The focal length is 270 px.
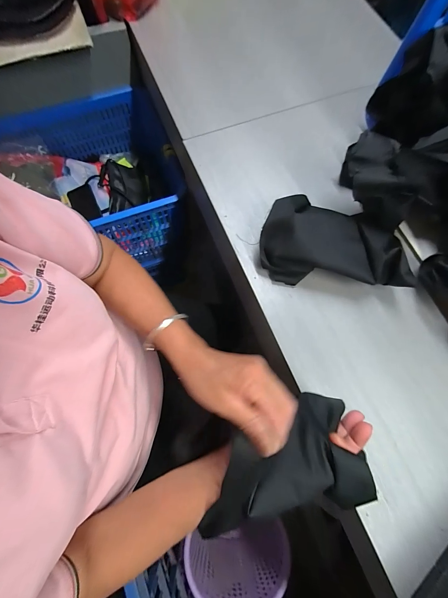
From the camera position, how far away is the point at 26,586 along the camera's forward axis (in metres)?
0.20

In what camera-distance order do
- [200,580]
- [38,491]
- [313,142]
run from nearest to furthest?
[38,491]
[313,142]
[200,580]

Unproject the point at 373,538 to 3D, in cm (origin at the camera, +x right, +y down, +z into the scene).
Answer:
(19.2, 30.8, 38.2)

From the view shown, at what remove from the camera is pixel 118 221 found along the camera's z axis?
2.157 ft

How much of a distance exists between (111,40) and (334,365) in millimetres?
877

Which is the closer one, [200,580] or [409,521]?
[409,521]

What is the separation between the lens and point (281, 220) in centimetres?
42.8

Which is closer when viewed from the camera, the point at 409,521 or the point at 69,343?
the point at 69,343

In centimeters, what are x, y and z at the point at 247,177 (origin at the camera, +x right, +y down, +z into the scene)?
(4.4, -24.8, 53.9)

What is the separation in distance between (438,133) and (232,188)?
1.079 ft

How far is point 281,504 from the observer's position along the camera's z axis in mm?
272

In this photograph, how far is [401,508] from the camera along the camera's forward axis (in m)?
0.39

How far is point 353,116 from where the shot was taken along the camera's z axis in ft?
1.72

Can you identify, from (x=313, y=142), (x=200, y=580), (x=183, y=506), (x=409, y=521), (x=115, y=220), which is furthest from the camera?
(x=200, y=580)

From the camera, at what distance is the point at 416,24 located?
0.41 meters

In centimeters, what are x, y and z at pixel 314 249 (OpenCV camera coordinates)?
(13.8, -8.0, 42.3)

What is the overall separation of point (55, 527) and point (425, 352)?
52.2 centimetres

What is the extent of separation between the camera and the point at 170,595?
0.72 m

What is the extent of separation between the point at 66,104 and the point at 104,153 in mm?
168

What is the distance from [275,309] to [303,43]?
782 mm

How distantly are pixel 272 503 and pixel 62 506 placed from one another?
0.19m

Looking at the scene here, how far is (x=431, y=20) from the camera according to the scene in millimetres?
417

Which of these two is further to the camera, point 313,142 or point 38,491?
point 313,142
